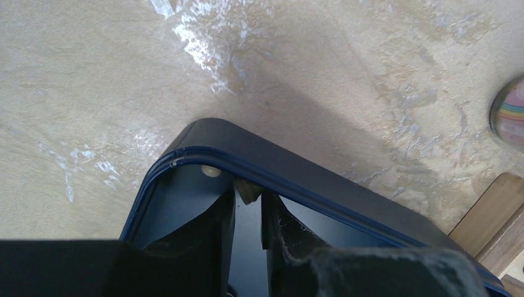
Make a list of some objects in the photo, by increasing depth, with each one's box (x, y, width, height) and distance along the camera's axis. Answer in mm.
- dark blue bin: [120, 118, 390, 178]; 95 mm
- wooden block: [476, 204, 48, 73]; 157 mm
- wooden block: [449, 173, 75, 84]; 163 mm

